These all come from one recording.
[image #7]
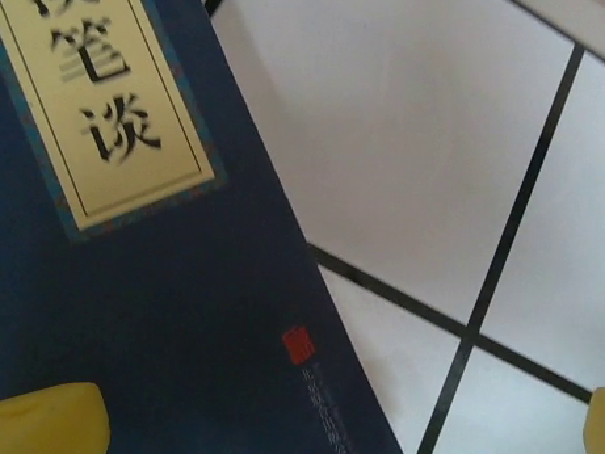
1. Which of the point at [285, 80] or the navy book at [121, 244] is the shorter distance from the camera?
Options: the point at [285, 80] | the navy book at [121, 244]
the navy book at [121, 244]
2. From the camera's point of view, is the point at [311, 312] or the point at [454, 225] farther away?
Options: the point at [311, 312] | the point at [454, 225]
the point at [454, 225]
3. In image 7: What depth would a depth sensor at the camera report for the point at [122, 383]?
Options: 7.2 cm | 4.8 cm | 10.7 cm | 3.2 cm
10.7 cm
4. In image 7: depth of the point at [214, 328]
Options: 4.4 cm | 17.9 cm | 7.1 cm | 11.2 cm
11.2 cm
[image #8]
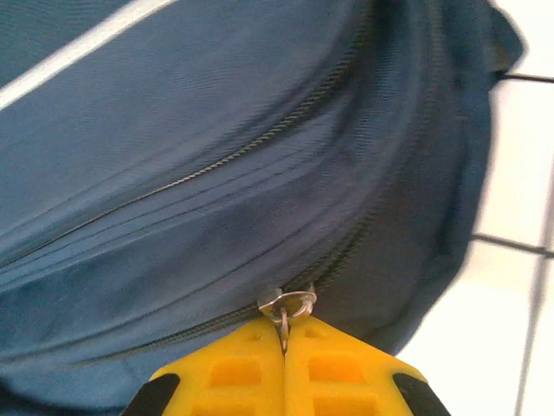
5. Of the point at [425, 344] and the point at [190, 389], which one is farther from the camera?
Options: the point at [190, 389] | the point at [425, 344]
the point at [425, 344]
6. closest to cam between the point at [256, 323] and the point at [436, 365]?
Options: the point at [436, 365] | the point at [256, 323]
the point at [256, 323]
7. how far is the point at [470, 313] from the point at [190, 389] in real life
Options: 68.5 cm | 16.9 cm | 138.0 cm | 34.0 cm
16.9 cm
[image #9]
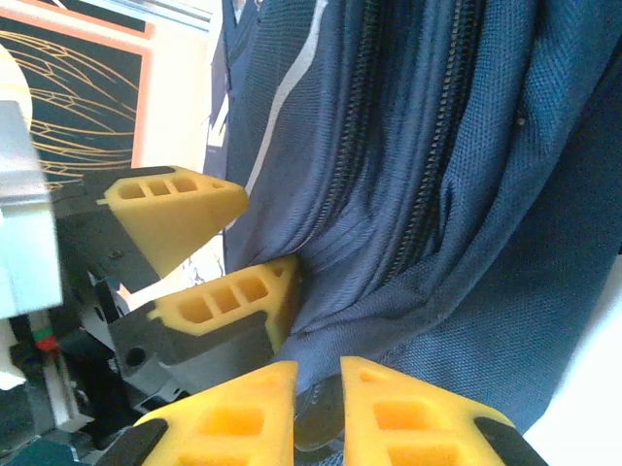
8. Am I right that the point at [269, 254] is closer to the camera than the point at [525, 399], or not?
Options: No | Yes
No
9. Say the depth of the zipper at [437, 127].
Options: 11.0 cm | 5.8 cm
11.0 cm
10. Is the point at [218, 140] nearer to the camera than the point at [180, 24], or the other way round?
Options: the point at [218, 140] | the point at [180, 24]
the point at [218, 140]
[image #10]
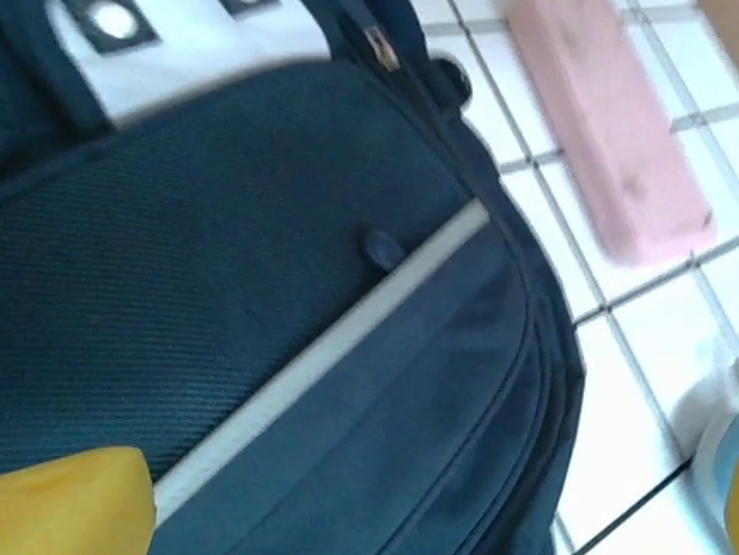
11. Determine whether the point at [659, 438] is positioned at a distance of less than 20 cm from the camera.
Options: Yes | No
No
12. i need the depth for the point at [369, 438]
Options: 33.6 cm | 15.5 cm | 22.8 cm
22.8 cm
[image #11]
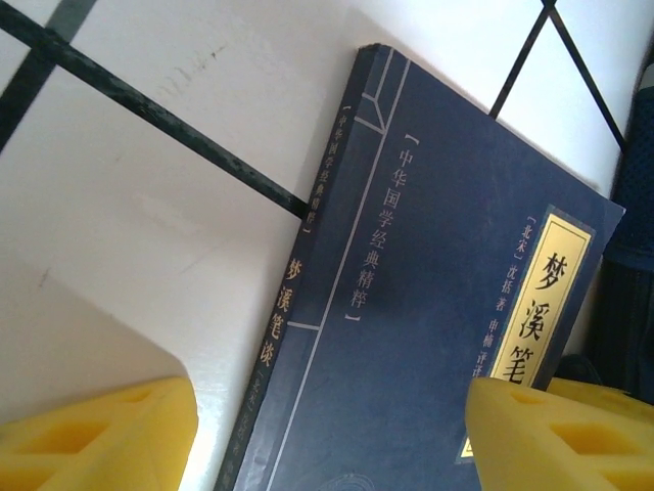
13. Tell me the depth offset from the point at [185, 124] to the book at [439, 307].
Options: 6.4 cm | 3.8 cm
3.8 cm
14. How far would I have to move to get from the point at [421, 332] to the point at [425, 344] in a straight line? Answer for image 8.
0.6 cm
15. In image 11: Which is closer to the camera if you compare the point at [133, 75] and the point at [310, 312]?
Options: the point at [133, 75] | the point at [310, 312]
the point at [133, 75]
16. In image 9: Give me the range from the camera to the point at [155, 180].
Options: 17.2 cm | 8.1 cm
17.2 cm
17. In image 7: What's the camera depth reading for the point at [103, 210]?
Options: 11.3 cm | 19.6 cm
11.3 cm
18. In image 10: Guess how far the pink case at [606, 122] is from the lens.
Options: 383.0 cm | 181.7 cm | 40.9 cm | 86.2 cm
40.9 cm
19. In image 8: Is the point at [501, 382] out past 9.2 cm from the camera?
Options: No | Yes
Yes
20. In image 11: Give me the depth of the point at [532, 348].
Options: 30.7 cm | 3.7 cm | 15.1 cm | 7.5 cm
15.1 cm
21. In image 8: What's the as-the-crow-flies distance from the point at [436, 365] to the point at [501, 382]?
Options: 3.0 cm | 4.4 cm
3.0 cm
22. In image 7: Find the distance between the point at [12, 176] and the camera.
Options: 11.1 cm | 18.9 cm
11.1 cm
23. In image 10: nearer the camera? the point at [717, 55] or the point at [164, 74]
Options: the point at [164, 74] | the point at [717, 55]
the point at [164, 74]
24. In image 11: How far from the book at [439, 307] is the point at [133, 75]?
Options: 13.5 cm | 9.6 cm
9.6 cm
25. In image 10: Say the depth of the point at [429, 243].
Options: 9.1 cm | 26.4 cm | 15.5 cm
26.4 cm
